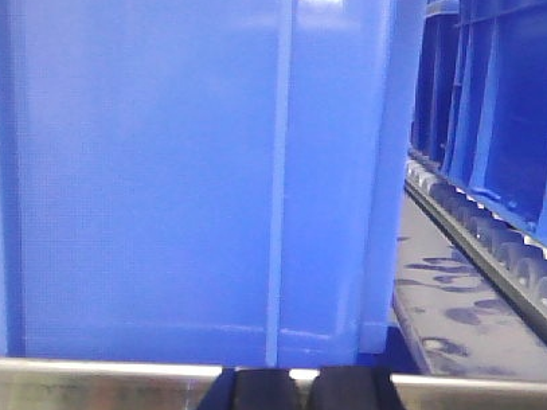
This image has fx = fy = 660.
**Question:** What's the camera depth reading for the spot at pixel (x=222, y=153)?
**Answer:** 7.6 inches.

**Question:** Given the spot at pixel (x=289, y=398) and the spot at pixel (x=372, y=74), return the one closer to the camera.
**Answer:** The spot at pixel (x=289, y=398).

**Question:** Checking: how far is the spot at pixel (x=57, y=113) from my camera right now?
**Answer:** 7.5 inches.

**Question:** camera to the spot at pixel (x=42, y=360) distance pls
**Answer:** 7.6 inches.

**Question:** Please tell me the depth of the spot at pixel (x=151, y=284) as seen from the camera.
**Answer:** 8.0 inches.

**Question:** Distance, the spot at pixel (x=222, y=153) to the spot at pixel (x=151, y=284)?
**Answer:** 1.8 inches.

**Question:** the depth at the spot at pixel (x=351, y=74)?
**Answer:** 7.5 inches.

